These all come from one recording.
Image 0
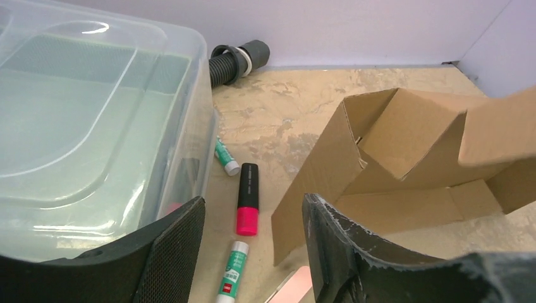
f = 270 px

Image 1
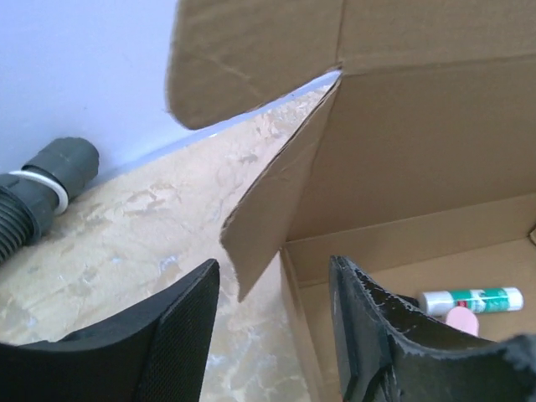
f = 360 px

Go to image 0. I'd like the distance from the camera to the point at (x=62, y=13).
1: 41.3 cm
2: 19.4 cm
2: 19.4 cm
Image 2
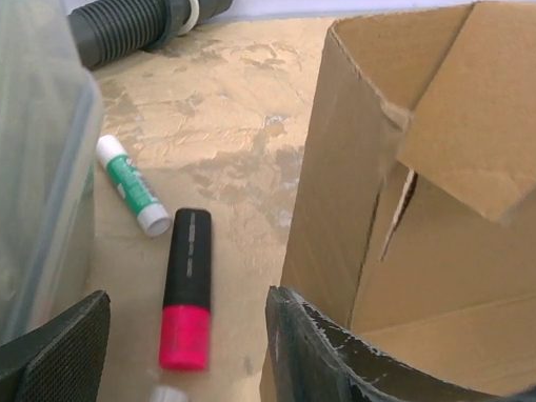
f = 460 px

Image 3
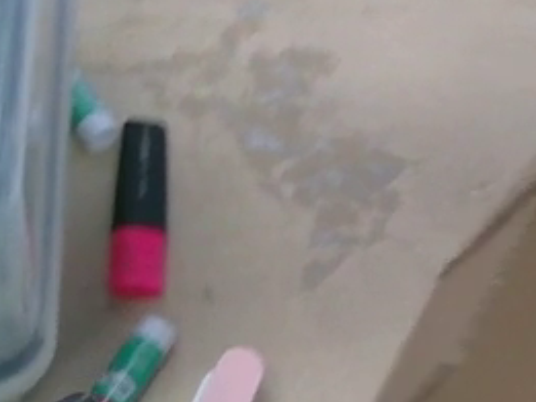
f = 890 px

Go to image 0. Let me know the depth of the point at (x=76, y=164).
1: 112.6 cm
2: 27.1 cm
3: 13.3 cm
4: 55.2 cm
3: 13.3 cm
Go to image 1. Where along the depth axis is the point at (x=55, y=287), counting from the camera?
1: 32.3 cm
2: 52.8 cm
1: 32.3 cm
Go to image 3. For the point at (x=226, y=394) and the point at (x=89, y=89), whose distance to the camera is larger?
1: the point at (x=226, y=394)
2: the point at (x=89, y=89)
2: the point at (x=89, y=89)
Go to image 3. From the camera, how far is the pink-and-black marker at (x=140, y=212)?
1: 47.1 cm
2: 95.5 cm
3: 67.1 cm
1: 47.1 cm
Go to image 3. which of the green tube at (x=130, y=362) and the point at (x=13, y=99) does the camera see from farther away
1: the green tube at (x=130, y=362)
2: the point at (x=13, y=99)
1: the green tube at (x=130, y=362)
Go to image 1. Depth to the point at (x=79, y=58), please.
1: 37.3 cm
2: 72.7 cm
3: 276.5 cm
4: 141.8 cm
1: 37.3 cm
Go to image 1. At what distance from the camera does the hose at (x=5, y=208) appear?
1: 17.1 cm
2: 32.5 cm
2: 32.5 cm
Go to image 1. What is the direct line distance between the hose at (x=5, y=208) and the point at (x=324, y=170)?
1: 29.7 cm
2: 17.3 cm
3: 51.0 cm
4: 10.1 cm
1: 29.7 cm
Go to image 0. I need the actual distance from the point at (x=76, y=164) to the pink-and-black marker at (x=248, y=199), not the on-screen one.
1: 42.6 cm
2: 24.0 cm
2: 24.0 cm
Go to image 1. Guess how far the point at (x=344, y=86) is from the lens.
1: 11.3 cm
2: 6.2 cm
1: 11.3 cm
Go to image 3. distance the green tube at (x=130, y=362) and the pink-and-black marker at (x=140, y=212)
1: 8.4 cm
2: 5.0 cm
1: 8.4 cm
